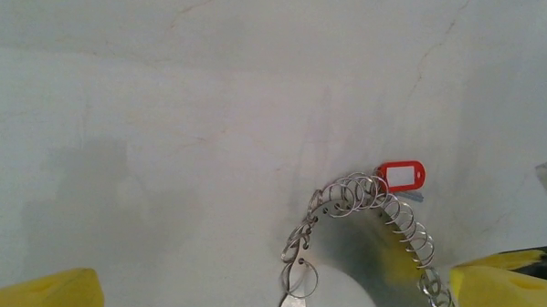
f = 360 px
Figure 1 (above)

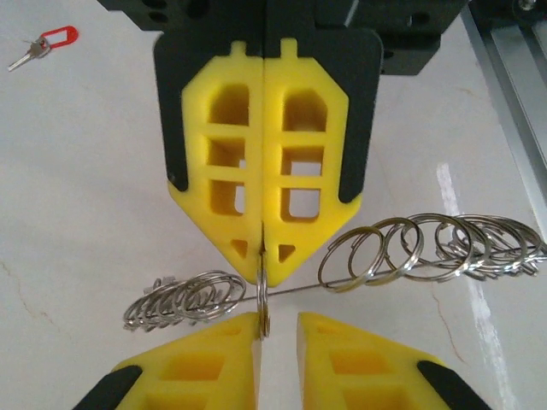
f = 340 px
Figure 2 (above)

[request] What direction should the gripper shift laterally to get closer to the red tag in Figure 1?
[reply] right
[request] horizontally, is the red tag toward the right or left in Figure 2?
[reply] left
